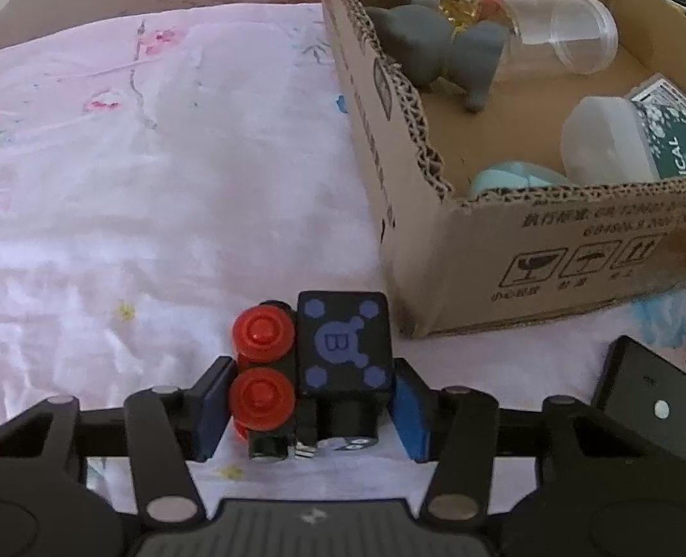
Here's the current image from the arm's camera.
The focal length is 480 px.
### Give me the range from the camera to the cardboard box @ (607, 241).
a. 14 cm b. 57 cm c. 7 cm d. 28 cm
a

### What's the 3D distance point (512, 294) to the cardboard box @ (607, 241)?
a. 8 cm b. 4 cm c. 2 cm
b

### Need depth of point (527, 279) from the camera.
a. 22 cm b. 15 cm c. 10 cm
b

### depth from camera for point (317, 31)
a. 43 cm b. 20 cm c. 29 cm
c

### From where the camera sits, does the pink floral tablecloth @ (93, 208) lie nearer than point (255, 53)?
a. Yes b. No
a

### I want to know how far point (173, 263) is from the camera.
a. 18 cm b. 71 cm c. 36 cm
a

